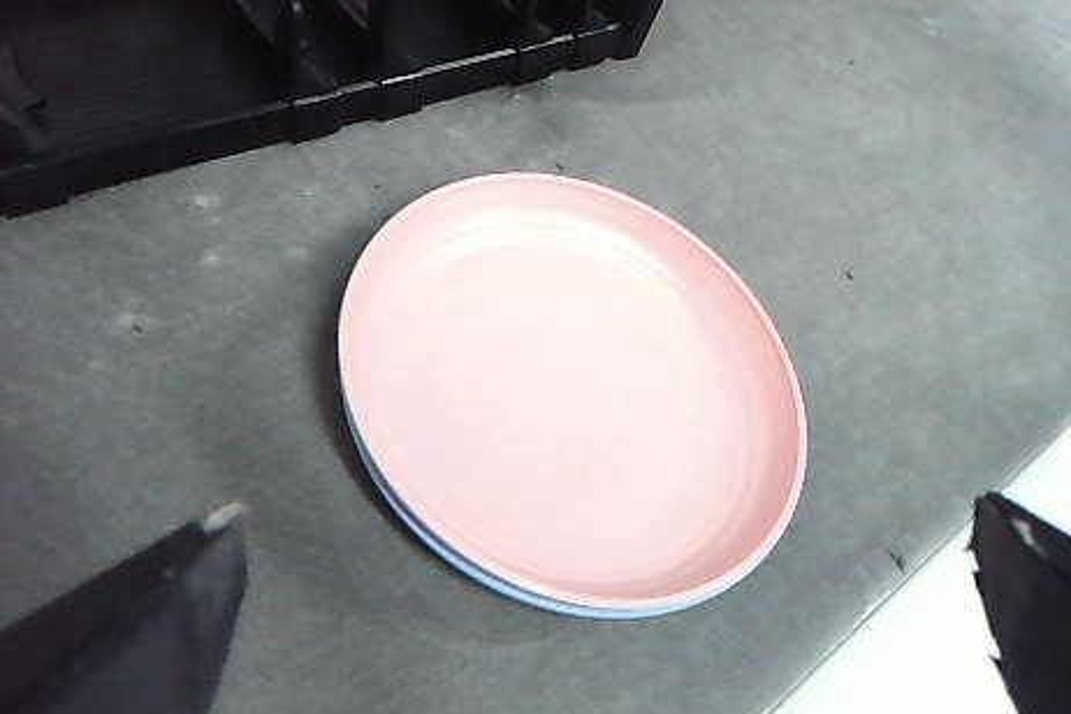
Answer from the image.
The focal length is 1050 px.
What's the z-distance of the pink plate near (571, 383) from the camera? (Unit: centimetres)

Roughly 45.6 cm.

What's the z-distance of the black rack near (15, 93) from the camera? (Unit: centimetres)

Roughly 43.8 cm.

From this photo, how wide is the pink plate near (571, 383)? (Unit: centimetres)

I'd estimate 19.9 cm.

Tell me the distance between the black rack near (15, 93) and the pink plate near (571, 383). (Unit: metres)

They're about 0.261 m apart.

